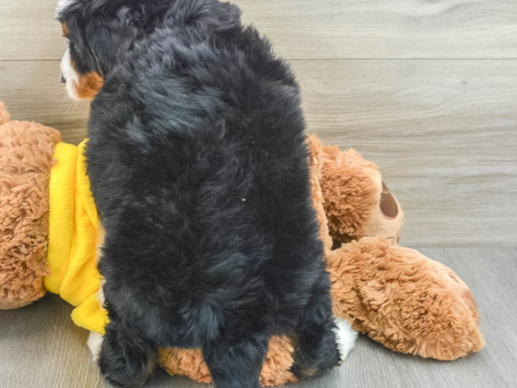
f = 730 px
3D distance between the brown teddy bear at [48, 241] and the yellow fabric at [74, 237]	0.022 m
